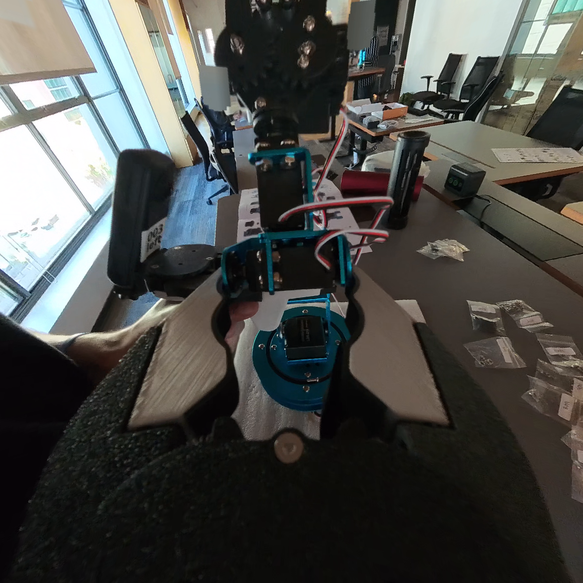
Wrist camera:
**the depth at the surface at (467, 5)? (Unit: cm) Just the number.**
407.1

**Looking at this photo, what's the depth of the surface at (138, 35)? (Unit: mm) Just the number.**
3298

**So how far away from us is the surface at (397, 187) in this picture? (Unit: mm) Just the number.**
492

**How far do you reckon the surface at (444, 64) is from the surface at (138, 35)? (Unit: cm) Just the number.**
527.1

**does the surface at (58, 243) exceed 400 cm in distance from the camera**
No

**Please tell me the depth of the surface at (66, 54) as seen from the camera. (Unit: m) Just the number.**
2.210

